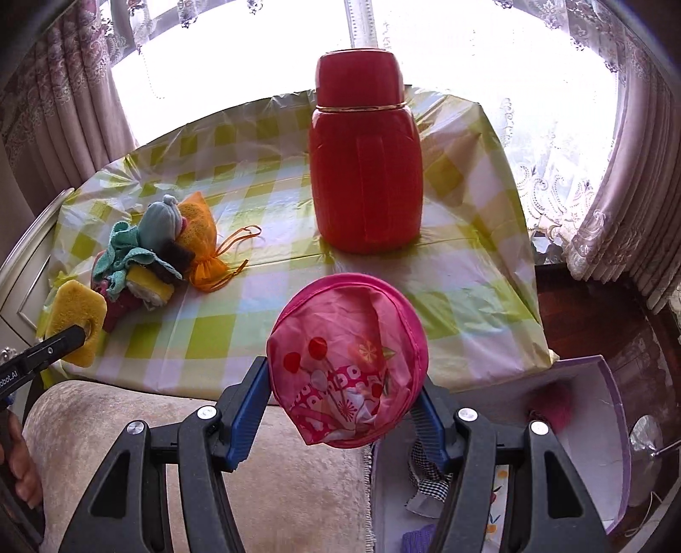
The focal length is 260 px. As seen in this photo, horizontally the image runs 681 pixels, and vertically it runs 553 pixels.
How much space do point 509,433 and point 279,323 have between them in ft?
0.324

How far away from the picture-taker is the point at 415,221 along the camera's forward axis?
0.285 metres

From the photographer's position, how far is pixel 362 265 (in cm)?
29.5

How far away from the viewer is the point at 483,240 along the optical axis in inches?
11.49

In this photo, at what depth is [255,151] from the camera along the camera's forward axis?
54.2cm

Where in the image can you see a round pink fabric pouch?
(347, 364)

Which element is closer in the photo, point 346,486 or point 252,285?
point 346,486

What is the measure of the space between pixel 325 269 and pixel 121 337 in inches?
11.97

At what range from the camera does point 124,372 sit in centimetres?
23.5

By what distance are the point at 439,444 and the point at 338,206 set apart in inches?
9.59

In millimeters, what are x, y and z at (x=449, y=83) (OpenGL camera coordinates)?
(308, 570, -484)

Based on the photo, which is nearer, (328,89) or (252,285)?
(328,89)

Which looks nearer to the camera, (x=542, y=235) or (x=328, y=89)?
(x=328, y=89)

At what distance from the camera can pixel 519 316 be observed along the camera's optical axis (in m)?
0.219

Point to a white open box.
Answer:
[605,426]

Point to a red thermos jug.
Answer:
(364,162)

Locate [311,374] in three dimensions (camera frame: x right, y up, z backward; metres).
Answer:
(-0.009, -0.031, -0.097)

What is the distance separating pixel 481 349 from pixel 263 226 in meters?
0.333

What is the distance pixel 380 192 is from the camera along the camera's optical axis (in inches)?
8.21

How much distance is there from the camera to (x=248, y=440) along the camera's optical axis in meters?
0.078
